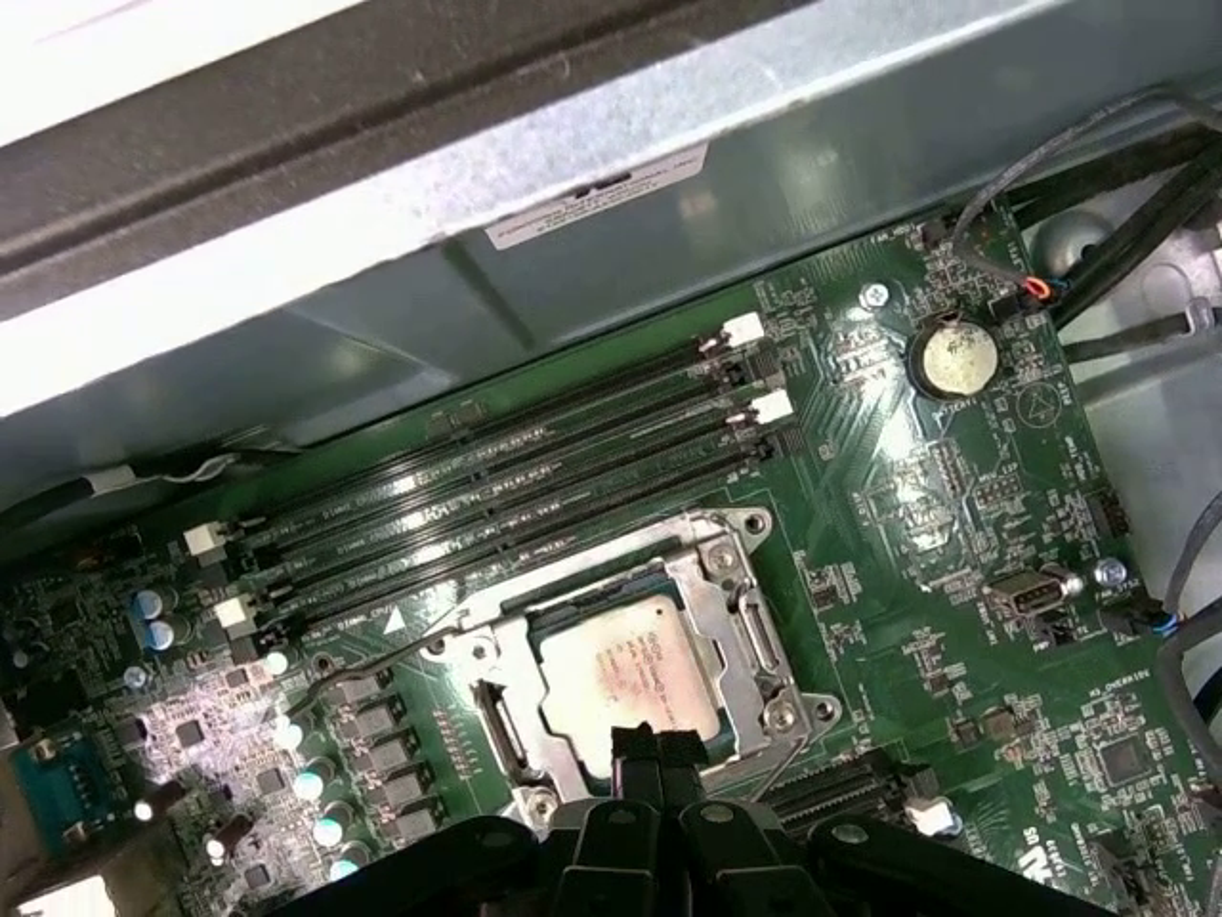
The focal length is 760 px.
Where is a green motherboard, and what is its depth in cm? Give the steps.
Position in the image: (881, 444)
Endpoints: (21, 570), (1134, 568)
Size in pixels = sqrt((1134 - 21)^2 + (570 - 568)^2) = 1113 px
Physical size: about 31.1 cm
Distance = focal length * physical size / size in pixels = 760 * 31.1 / 1113 = 21.2 cm
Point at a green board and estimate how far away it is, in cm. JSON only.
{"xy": [905, 497], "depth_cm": 20.7}
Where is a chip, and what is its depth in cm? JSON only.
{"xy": [1127, 763], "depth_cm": 21.0}
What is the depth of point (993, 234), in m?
0.205
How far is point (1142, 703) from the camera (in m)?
0.210
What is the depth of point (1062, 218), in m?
0.220
